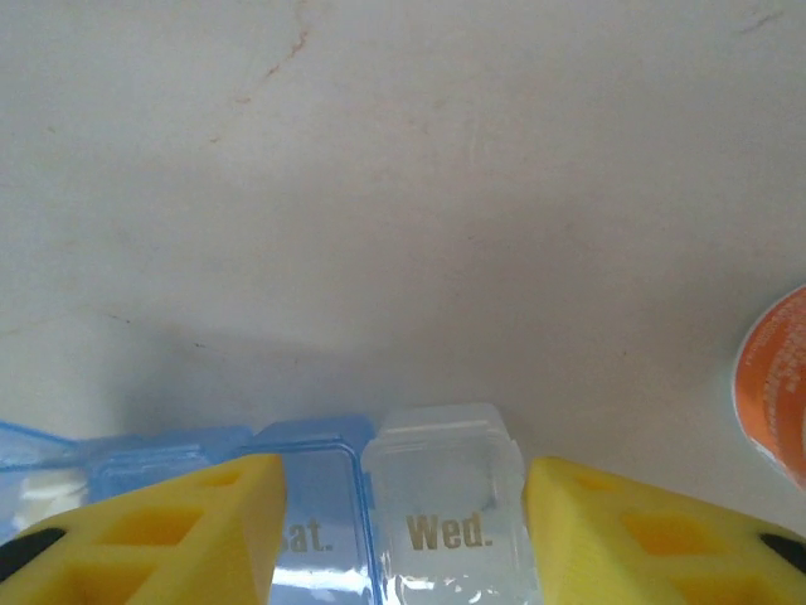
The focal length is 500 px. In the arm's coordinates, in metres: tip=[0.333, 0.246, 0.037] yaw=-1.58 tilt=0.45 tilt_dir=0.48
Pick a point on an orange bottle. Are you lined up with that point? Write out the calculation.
Orange bottle: pixel (776, 385)
Where the gripper would land: (423, 449)
Error right in the image ≈ 0.064 m
Error up in the image ≈ 0.020 m
Image right, in the arm's axes = (cos(yaw), sin(yaw)) = (cos(-1.58), sin(-1.58)) = (-0.009, -1.000)
Image up, in the arm's axes = (-sin(yaw), cos(yaw)) = (1.000, -0.009)
Move = error right × image right + error up × image up = 0.064 × (-0.009, -1.000) + 0.020 × (1.000, -0.009) = (0.019, -0.064) m
Target = tip + move = (0.333, 0.246) + (0.019, -0.064) = (0.352, 0.182) m
Distance to move = √(0.019² + (-0.064)²) = 0.067 m
Lined up (within 0.02 m)? 0.067 ≥ 0.02, so no
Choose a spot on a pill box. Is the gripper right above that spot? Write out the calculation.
Pill box: pixel (447, 485)
Where the gripper would land: (423, 449)
Error right in the image ≈ 0.005 m
Error up in the image ≈ -0.008 m
Image right, in the arm's axes = (cos(yaw), sin(yaw)) = (cos(-1.58), sin(-1.58)) = (-0.009, -1.000)
Image up, in the arm's axes = (-sin(yaw), cos(yaw)) = (1.000, -0.009)
Move = error right × image right + error up × image up = 0.005 × (-0.009, -1.000) + (-0.008) × (1.000, -0.009) = (-0.008, -0.005) m
Target = tip + move = (0.333, 0.246) + (-0.008, -0.005) = (0.325, 0.241) m
Distance to move = √((-0.008)² + (-0.005)²) = 0.009 m
Lined up (within 0.02 m)? 0.009 < 0.02, so yes
